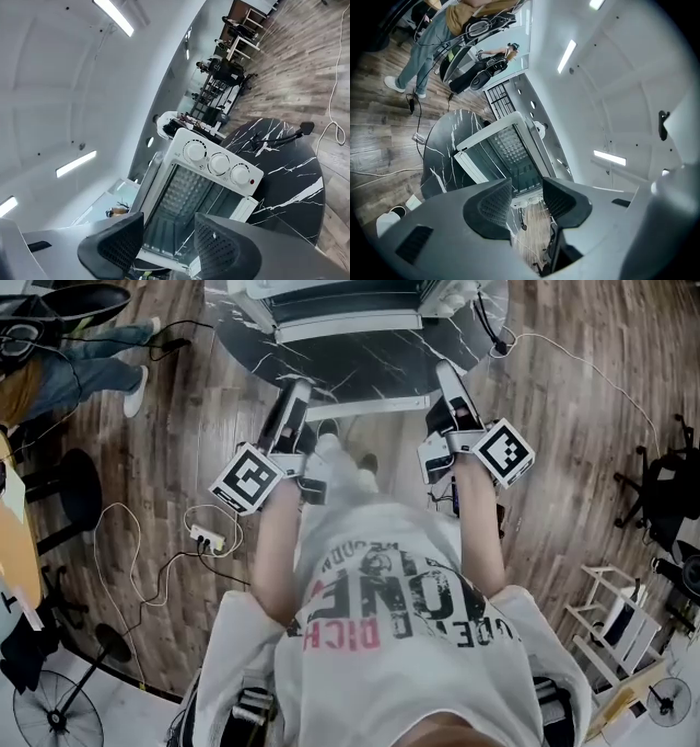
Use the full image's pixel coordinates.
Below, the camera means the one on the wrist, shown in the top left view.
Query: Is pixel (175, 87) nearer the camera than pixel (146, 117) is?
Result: no
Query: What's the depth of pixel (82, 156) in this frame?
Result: 2.2 m
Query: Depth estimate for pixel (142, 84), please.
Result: 3.1 m
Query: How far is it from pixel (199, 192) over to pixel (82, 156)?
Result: 2.9 m
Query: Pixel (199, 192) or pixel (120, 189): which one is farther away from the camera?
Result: pixel (120, 189)
